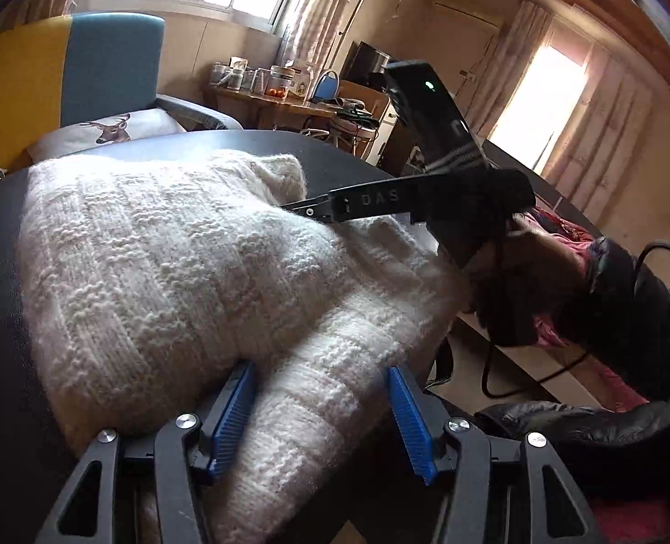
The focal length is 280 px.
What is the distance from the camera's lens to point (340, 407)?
0.315 ft

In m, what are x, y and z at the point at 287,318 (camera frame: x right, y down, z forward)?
(-0.020, 0.019, 0.117)

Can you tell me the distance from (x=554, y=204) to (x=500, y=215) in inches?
117.69

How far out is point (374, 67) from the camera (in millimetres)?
2005

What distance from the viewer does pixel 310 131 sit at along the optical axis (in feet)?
4.154

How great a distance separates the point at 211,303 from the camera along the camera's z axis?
9.6 cm

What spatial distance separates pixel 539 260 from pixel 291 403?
0.570 ft

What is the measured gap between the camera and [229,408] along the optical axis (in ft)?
0.251

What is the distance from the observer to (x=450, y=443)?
0.216 ft

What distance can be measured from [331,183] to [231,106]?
123.7 centimetres

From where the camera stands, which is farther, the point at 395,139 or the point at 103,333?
the point at 395,139

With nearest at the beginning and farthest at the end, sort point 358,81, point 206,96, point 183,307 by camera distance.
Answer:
point 183,307 → point 206,96 → point 358,81

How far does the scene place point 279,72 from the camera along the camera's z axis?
3.710 ft

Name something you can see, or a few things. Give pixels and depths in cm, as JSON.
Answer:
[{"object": "deer-print cushion", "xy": [111, 130], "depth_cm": 52.1}]

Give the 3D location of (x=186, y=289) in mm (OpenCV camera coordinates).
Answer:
(-52, 5, 90)

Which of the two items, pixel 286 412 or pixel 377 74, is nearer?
pixel 286 412

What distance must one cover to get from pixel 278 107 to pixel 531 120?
2.525m

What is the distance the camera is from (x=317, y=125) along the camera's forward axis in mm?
1414
